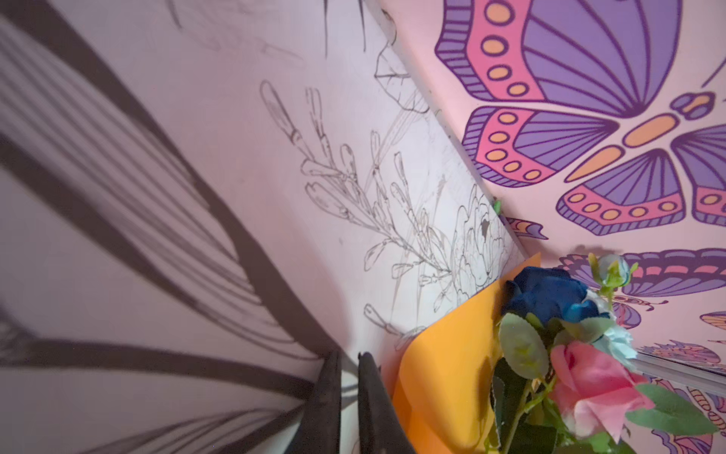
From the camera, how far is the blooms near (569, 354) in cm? 16.4 centimetres.
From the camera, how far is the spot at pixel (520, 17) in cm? 12.5 centimetres.
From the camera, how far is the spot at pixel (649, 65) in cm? 12.6 centimetres.
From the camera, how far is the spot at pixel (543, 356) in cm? 17.2 centimetres.
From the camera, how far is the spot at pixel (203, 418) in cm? 6.7 centimetres.
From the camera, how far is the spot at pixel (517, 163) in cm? 20.1 centimetres.
